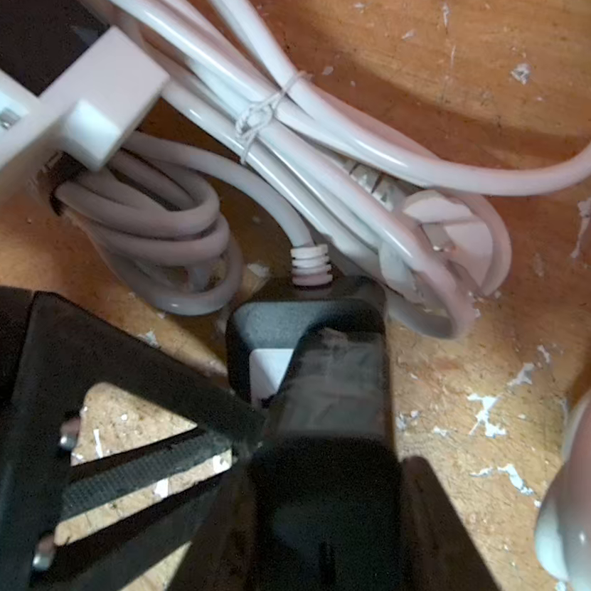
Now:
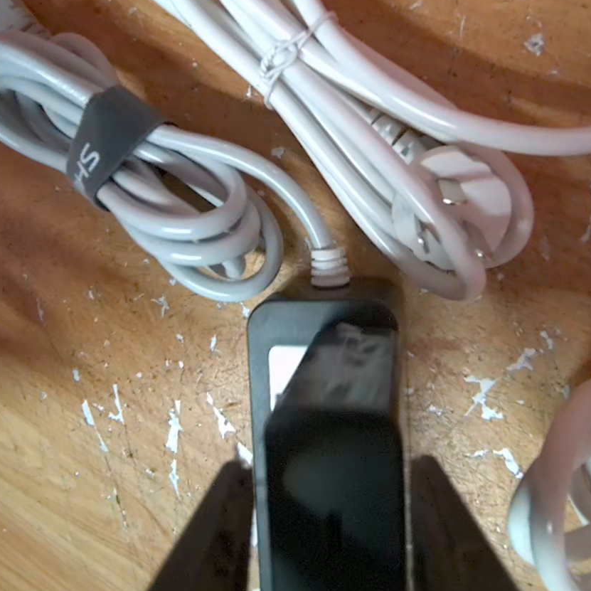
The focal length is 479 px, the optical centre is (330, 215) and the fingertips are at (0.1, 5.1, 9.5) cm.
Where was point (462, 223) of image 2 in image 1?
[448, 265]
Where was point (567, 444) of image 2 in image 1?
out of view
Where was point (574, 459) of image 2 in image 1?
out of view
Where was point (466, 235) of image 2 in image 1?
[453, 276]
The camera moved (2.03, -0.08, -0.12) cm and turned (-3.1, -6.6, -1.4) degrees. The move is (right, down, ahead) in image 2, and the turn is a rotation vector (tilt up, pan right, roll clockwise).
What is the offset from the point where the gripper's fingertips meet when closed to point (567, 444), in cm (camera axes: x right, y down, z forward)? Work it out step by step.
In image 1: out of view, so can't triangulate
Depth by eye ~ 11.3 cm
Right of the camera ~ 5.6 cm
Down from the camera ~ 5.1 cm
Offset = (right, down, depth) - fingertips = (5.6, 5.1, 11.3) - (0.1, 5.1, 9.5) = (5.5, 0.0, 1.8) cm
If I closed now, would that point be between the fingertips? no
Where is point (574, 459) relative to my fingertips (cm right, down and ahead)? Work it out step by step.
In image 1: out of view, so can't triangulate
Depth by eye ~ 11.2 cm
Right of the camera ~ 5.7 cm
Down from the camera ~ 5.3 cm
Offset = (right, down, depth) - fingertips = (5.7, 5.3, 11.2) - (0.1, 5.1, 9.5) = (5.6, 0.2, 1.7) cm
If I closed now, would that point be between the fingertips? no
